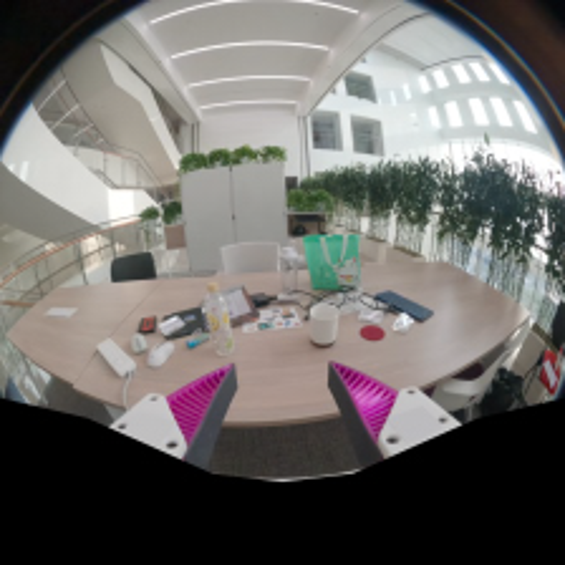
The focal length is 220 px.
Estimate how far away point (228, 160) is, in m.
2.920
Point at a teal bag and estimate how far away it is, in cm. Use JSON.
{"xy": [334, 263], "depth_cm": 98.8}
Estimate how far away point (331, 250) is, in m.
0.970
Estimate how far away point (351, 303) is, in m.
0.883
